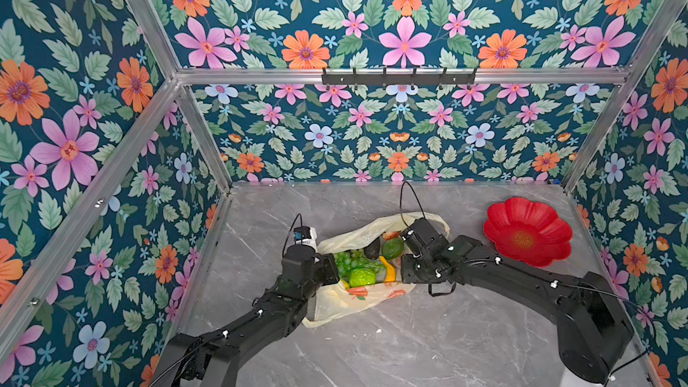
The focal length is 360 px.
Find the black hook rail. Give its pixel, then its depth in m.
(384, 79), 0.944 m
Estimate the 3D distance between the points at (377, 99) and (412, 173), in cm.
30.8
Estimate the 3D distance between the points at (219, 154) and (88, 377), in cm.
70.1
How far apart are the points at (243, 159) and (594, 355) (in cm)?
109.2
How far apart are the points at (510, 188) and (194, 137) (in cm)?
102.3
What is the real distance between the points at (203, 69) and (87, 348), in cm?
70.2
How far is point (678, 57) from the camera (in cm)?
82.6
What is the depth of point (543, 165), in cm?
121.4
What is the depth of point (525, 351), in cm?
87.7
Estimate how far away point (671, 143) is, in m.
0.844
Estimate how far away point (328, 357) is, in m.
0.876
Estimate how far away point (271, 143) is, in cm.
114.1
